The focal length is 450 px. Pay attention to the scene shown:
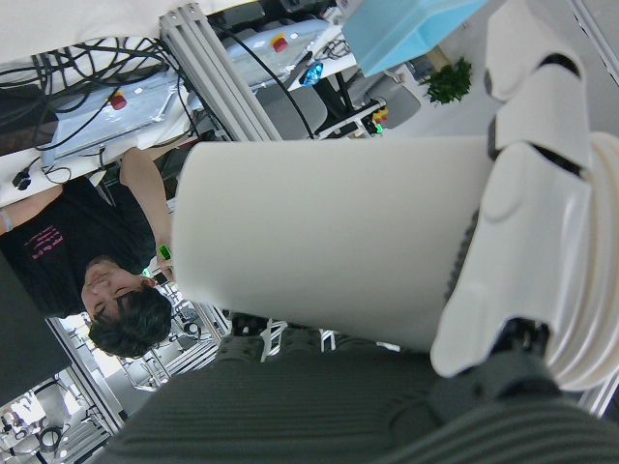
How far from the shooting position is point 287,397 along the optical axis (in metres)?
0.10

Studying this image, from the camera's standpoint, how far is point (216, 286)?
0.14m

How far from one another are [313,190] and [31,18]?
532mm

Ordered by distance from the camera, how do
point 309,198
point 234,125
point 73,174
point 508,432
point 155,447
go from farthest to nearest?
1. point 73,174
2. point 234,125
3. point 309,198
4. point 155,447
5. point 508,432

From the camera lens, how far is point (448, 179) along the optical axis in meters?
0.11

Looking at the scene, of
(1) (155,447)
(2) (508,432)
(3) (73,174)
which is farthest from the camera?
(3) (73,174)

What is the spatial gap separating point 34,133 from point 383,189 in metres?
0.82

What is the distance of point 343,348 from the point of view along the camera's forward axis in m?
0.15

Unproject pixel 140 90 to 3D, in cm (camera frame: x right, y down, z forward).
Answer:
(-29.8, -25.4, 78.5)

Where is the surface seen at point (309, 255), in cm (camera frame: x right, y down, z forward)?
(0.0, 0.5, 11.7)

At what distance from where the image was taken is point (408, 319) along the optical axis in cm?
11.5

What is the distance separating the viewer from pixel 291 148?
5.01 inches

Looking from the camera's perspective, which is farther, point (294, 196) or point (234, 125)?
point (234, 125)

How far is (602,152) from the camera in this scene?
102 millimetres

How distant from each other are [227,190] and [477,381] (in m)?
0.08

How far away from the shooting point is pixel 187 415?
9.6 centimetres

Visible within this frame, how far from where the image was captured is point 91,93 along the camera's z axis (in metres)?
0.72

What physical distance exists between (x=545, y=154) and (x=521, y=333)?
33 mm

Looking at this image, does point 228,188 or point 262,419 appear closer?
point 262,419

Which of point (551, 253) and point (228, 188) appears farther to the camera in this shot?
point (228, 188)

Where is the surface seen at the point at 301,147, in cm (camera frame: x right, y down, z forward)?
(-0.3, -2.5, 12.6)

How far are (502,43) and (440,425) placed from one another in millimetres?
86

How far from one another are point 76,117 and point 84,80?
121 mm
